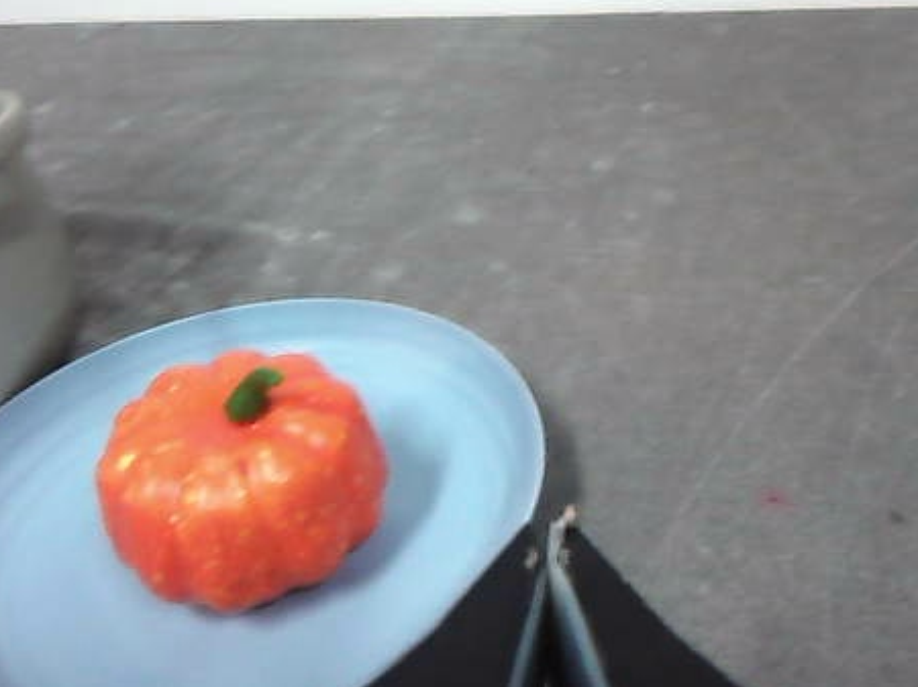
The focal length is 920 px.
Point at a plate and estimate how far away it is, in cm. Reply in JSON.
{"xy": [5, 598], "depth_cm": 28.2}
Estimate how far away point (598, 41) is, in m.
0.675
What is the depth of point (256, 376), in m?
0.262
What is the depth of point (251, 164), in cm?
54.0
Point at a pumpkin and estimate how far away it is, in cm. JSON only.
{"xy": [241, 480], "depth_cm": 24.5}
